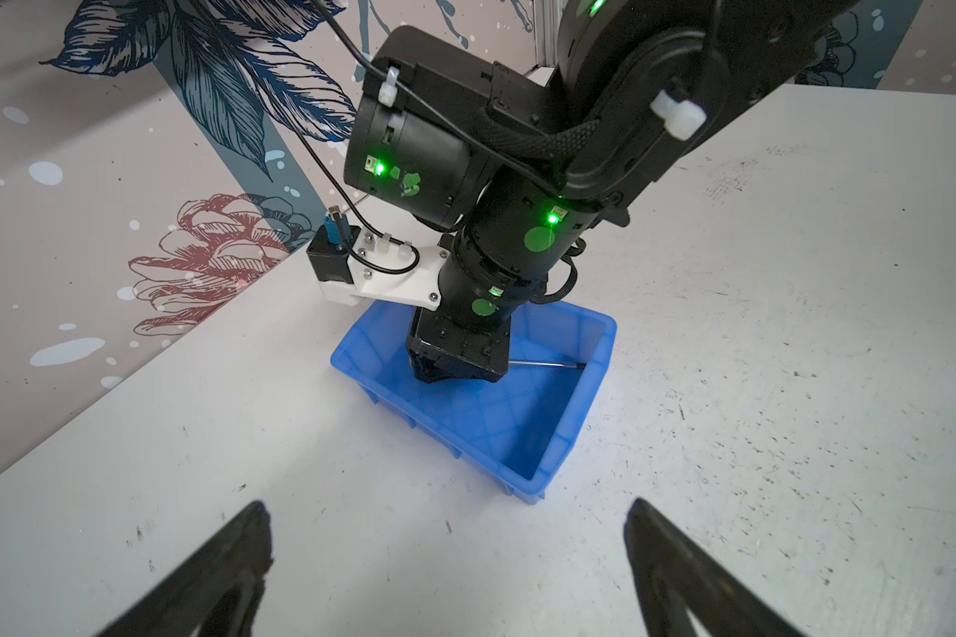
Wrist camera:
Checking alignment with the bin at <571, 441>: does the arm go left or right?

I'd say right.

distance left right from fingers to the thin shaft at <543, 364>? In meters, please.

About 0.090 m to the right, I think.

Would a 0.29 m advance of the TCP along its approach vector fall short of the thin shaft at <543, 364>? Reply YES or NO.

NO.

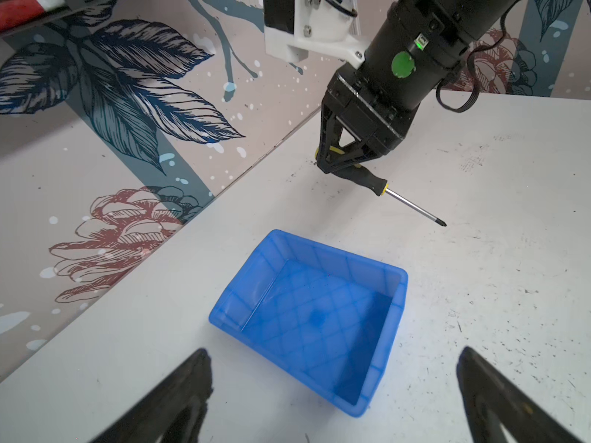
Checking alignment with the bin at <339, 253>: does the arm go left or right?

I'd say right.

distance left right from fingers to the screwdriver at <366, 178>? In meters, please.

About 0.040 m to the right, I think.

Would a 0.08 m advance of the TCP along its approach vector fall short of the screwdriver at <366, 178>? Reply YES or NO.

YES.

